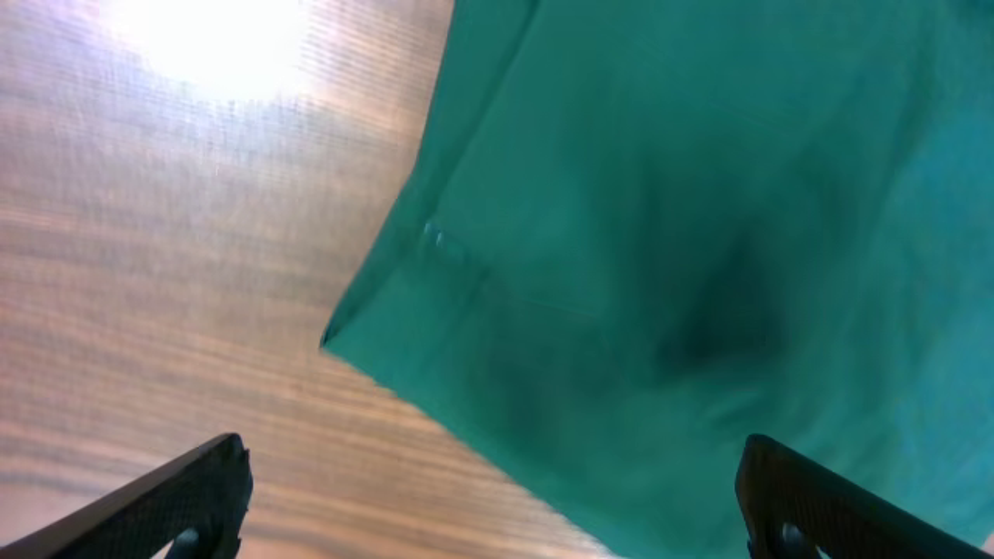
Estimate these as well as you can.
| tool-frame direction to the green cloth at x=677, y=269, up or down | down |
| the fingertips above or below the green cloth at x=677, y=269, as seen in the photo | below |
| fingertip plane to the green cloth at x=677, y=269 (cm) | 16.4 |
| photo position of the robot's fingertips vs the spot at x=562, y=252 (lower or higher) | lower |
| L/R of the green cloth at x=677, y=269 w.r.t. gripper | right |
